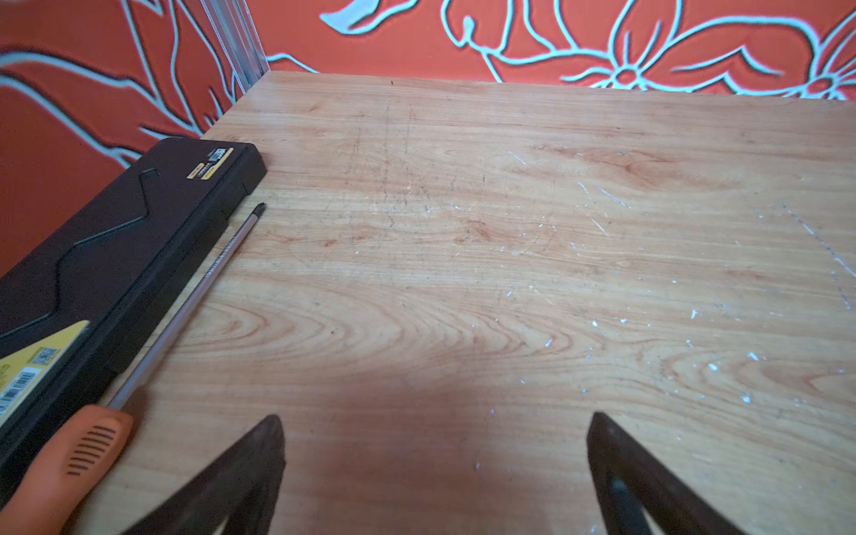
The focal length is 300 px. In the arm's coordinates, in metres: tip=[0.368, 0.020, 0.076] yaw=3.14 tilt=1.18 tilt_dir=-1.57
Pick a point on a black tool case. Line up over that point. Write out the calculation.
Black tool case: at (116, 240)
Going straight down, the gripper lands at: (434, 463)
Gap right in the picture: about -0.211 m
Gap up in the picture: about 0.116 m
Picture right, in the arm's axes = (cos(yaw), sin(yaw)) = (cos(3.14), sin(3.14)) = (-1.000, 0.002)
Picture up, in the arm's axes = (-sin(yaw), cos(yaw)) = (-0.002, -1.000)
Move = gap right * picture right + gap up * picture up = -0.211 * (-1.000, 0.002) + 0.116 * (-0.002, -1.000) = (0.211, -0.116) m
New position = tip + move = (0.368, 0.020) + (0.211, -0.116) = (0.579, -0.096) m
Distance to move = sqrt(0.211^2 + (-0.116)^2) = 0.241 m
Lined up already (within 0.02 m)? 0.241 >= 0.02, so no
